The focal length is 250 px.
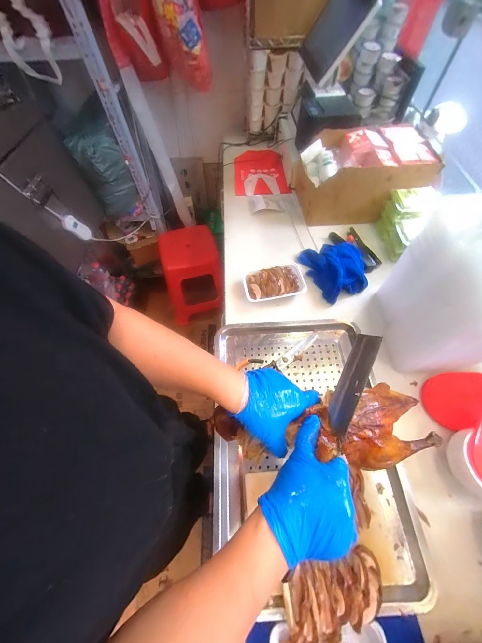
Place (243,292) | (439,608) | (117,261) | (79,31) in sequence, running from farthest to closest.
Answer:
(117,261) > (79,31) > (243,292) > (439,608)

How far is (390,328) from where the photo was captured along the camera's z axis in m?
0.58

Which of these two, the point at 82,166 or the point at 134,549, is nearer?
the point at 134,549

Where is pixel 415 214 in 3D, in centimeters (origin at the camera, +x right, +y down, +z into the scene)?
(46.8, -28.8, 66.2)

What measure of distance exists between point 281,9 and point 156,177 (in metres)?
0.89

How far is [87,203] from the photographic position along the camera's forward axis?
45.99 inches

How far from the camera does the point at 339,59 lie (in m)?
0.61

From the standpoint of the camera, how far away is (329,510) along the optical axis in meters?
0.25

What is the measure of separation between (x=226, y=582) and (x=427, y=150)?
3.327ft

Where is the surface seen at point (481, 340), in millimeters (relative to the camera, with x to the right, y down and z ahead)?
(431, 35, 440)

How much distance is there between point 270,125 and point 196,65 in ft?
1.09

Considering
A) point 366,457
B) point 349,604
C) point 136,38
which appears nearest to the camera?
point 366,457

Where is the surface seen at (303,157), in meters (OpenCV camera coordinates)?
(0.200, -0.527, 0.792)

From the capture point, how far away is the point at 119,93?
3.982 ft

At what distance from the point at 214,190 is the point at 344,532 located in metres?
1.63

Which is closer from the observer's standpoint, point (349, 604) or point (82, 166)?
point (349, 604)

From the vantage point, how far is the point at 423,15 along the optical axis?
0.74 meters

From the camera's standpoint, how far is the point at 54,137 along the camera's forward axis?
1017 mm

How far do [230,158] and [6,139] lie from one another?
3.113 feet

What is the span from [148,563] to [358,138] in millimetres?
998

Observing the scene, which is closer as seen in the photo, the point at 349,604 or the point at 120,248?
the point at 349,604

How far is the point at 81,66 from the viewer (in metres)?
0.96

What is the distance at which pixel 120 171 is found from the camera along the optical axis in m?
1.09
